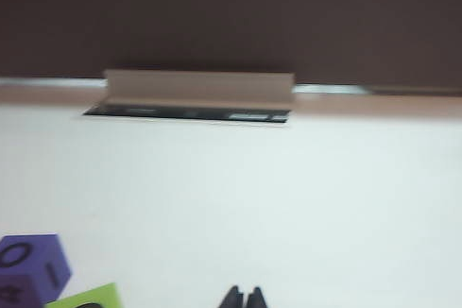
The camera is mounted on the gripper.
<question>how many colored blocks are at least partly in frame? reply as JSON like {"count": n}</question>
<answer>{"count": 2}</answer>
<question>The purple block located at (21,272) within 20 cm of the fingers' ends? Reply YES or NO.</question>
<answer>NO</answer>
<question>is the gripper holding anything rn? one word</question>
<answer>Nothing</answer>
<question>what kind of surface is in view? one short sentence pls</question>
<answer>It's a plain, smooth white surface.</answer>
